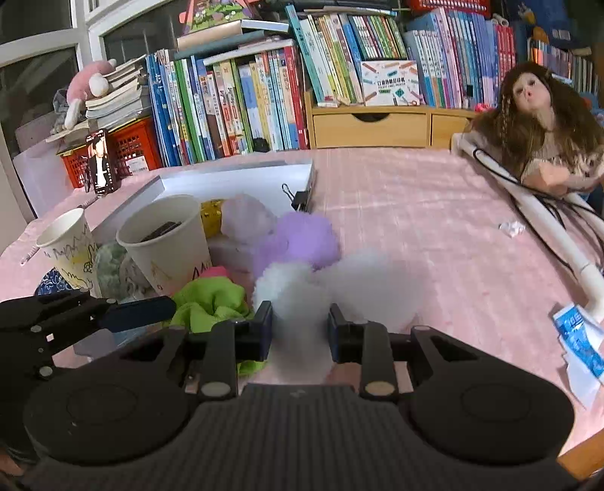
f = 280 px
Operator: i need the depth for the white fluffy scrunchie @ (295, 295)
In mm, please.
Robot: 124 millimetres.
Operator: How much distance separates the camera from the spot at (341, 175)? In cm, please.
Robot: 44.0 centimetres.
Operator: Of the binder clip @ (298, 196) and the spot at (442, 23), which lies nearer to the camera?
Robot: The binder clip @ (298, 196).
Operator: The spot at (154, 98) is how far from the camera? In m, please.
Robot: 0.531 metres.
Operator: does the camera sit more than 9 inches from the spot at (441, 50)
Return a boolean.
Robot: True
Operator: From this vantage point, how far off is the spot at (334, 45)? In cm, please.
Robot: 49.1 centimetres.
